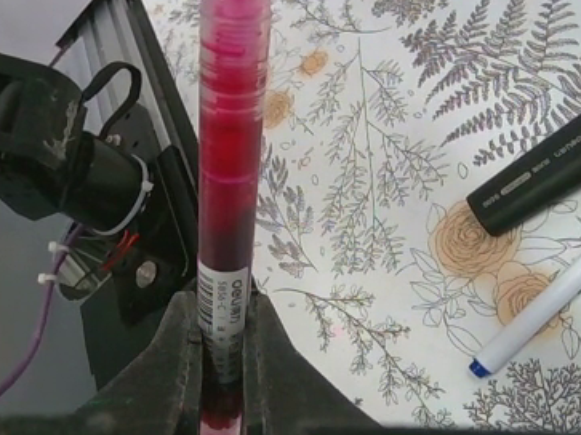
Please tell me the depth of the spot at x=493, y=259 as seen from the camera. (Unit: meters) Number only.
0.284
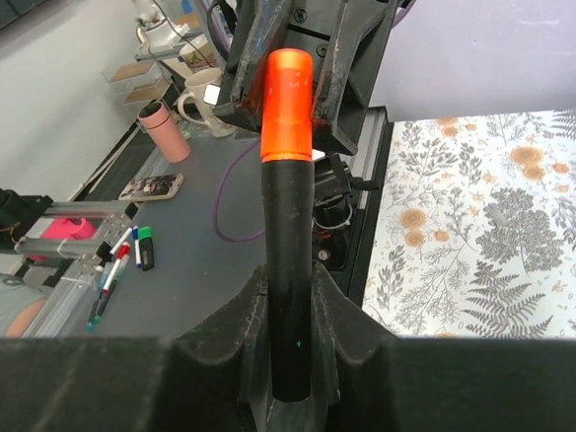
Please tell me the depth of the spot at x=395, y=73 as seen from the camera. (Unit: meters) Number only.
0.751
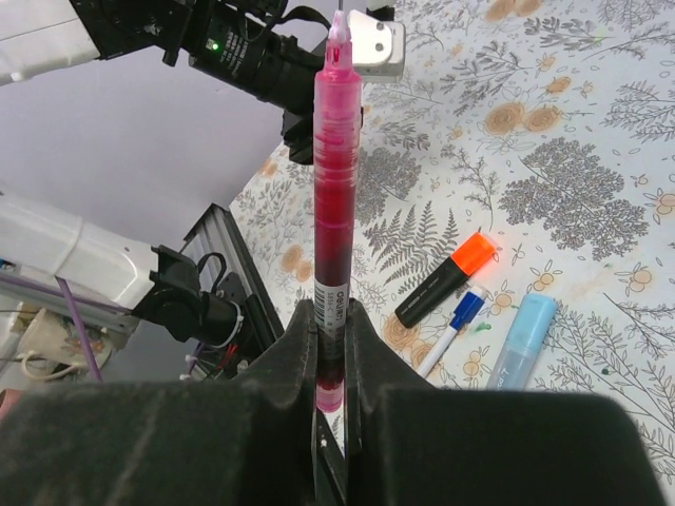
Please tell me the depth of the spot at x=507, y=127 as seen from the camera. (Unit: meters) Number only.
0.410
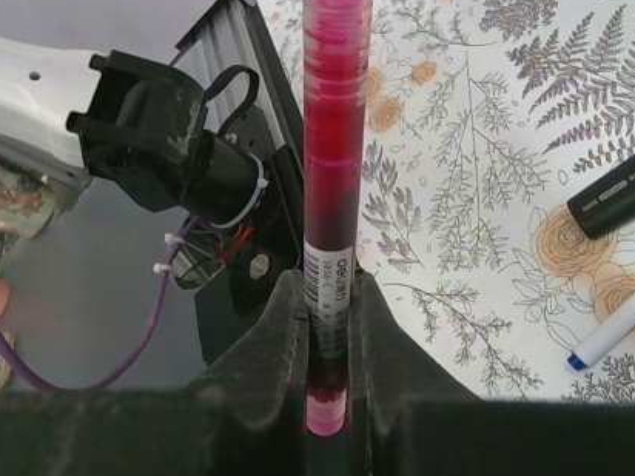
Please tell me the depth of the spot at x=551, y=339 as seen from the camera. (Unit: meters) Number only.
0.280
